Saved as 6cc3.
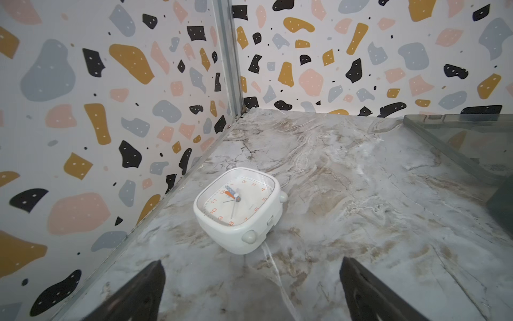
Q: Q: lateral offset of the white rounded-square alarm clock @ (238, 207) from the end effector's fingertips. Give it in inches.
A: left by 0.6
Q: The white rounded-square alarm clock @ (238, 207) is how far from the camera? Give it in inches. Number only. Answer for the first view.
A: 8.2
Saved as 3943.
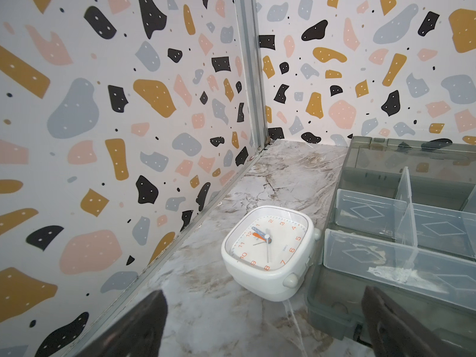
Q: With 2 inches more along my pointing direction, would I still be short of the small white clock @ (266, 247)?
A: yes
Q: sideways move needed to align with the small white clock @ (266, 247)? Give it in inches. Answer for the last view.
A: right by 0.1
